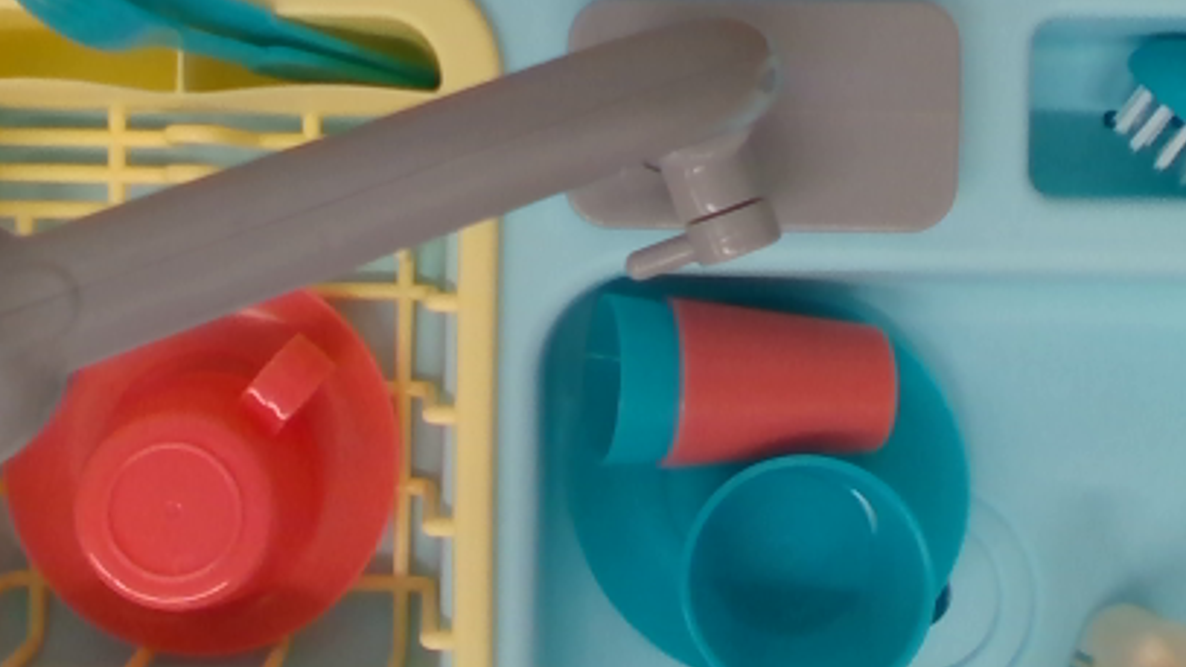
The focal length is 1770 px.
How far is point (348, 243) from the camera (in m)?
0.22
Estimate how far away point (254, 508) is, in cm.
40.0
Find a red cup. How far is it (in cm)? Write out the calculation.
Pixel: (199, 499)
Edge pixels: (30, 558), (395, 428)
Size in pixels = sqrt((395 - 30)^2 + (558 - 428)^2) = 387 px
Actual size ≈ 9.3 cm
Distance from the camera = focal length * actual size / size in pixels = 1770 * 9.3 / 387 = 42.5 cm
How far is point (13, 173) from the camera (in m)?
0.43
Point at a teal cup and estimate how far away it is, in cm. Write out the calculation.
Pixel: (808, 578)
Edge pixels: (689, 631), (924, 537)
Size in pixels = sqrt((924 - 689)^2 + (631 - 537)^2) = 253 px
Actual size ≈ 5.8 cm
Distance from the camera = focal length * actual size / size in pixels = 1770 * 5.8 / 253 = 40.6 cm
